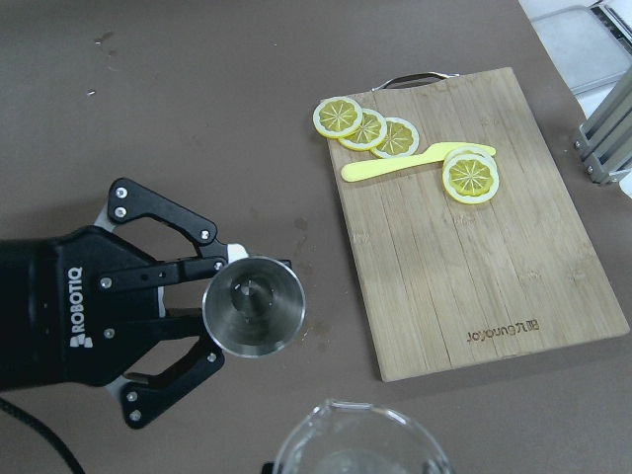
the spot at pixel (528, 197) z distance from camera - 0.48 m
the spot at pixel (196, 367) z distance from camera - 0.25 m
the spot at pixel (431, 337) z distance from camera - 0.43 m
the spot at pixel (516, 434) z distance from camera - 0.41 m
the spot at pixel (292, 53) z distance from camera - 0.60 m
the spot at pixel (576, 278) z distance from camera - 0.45 m
